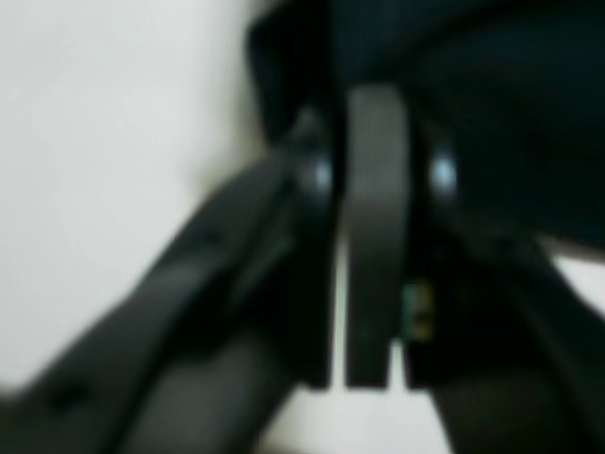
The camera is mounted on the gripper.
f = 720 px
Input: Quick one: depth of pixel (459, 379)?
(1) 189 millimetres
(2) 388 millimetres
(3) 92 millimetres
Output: 3
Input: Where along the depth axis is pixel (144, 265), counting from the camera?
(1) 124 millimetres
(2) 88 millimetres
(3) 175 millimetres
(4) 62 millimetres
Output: 3
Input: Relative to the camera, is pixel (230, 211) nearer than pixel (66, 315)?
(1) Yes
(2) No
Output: 1
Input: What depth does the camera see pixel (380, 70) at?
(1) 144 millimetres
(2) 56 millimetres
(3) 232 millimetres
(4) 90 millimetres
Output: 1
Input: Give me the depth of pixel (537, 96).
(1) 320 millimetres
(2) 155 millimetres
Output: 2
